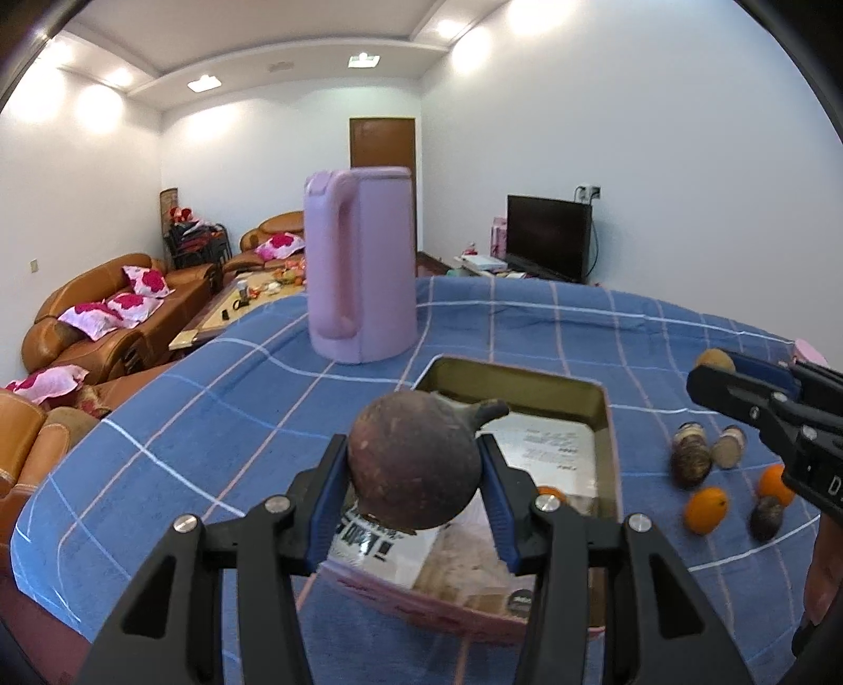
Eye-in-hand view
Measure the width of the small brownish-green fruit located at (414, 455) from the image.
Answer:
Close to 4.2 cm.
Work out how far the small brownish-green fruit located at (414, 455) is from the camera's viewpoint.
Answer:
Close to 8.9 cm.
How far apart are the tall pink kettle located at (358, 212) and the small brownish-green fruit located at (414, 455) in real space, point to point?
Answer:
About 26.6 cm, straight-line.
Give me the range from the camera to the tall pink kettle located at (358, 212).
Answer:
About 28.6 cm from the camera.
